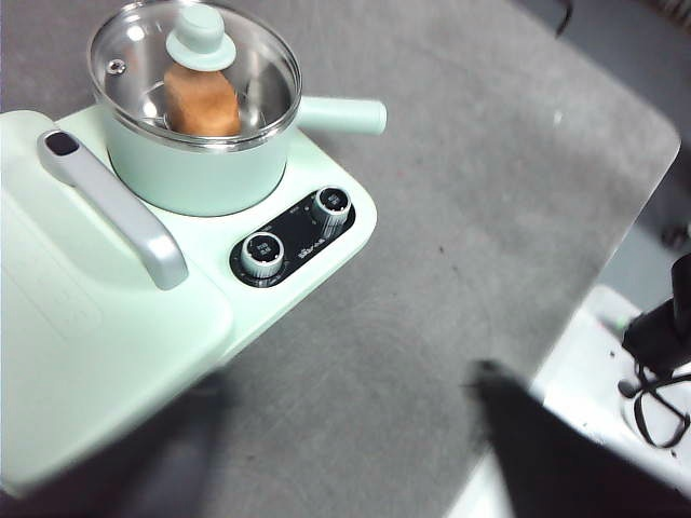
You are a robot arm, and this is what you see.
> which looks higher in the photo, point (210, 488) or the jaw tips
the jaw tips
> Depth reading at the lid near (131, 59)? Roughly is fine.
~373 millimeters
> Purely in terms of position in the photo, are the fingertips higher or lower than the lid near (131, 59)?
lower
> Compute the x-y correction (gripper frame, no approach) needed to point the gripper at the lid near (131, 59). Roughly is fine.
170 millimeters to the left, 82 millimeters up
